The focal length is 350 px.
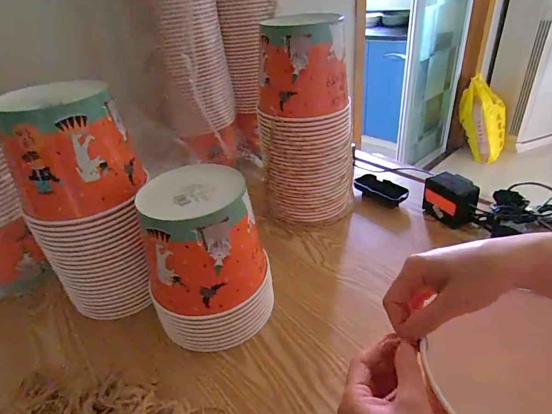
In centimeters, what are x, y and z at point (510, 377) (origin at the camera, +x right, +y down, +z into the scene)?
(26.7, 19.4, 40.9)

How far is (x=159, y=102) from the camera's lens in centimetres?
67.7

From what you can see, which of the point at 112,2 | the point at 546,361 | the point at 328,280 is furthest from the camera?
the point at 112,2

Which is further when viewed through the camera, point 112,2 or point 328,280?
point 112,2

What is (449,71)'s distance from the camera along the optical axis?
2013 mm

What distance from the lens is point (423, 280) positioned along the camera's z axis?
30.1cm

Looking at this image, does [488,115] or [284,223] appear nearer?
[284,223]

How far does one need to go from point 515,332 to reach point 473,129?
7.010 feet

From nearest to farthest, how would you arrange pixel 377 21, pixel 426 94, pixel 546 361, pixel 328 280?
pixel 546 361
pixel 328 280
pixel 426 94
pixel 377 21

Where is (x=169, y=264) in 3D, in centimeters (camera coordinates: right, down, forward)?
(-11.9, 6.5, 39.2)

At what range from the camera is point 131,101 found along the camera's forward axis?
0.67 m

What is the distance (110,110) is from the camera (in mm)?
421

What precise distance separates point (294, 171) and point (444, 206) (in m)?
0.27

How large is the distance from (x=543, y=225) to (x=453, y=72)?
5.770 feet

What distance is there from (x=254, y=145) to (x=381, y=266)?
0.43m

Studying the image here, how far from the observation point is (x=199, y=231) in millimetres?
371

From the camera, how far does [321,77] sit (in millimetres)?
524

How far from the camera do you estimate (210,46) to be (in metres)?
0.67

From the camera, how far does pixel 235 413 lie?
0.39 m

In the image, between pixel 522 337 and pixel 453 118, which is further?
pixel 453 118

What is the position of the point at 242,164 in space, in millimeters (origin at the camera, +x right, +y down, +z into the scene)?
(-74, -92, 766)

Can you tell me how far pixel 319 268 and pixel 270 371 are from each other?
18.7cm

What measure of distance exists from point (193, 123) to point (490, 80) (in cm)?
222.5
